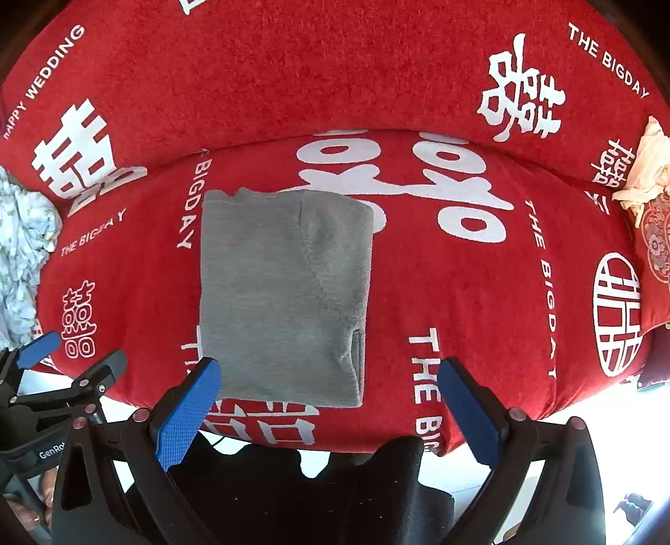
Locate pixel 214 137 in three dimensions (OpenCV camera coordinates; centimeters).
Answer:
(-20.0, -25.6, 36.5)

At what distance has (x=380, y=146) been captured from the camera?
0.391 m

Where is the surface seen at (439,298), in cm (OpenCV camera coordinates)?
(14.7, 1.7, 32.5)

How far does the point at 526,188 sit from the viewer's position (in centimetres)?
36.5

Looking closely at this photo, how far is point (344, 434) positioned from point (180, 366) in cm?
27.0

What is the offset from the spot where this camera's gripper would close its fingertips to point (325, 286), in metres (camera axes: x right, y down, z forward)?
(-0.006, -0.035, 0.168)

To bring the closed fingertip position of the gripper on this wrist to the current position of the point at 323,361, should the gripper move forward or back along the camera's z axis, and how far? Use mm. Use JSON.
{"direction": "forward", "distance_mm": 161}

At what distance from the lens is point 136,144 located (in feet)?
1.058

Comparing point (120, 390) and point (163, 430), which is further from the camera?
point (120, 390)

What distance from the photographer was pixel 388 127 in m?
0.370

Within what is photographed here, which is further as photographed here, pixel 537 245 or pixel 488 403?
pixel 537 245

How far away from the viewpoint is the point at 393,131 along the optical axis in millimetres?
399

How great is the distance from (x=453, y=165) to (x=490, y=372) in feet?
1.104

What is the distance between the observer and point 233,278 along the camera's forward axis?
30.2 centimetres

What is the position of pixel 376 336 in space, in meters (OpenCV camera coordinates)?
(0.059, 0.065, 0.322)

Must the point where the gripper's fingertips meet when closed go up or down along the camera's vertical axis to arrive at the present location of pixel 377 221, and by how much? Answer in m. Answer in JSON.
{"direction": "up", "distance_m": 0.128}

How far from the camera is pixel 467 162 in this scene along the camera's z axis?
37.6cm

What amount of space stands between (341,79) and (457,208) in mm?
256

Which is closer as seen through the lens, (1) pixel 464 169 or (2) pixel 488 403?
(2) pixel 488 403

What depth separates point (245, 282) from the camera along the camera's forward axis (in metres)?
0.300

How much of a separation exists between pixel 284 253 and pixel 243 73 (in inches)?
10.34

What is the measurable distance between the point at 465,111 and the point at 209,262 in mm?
434

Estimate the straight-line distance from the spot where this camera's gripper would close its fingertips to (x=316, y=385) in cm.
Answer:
17.2

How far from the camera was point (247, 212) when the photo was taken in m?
0.333

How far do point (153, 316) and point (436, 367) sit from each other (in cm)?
44.7
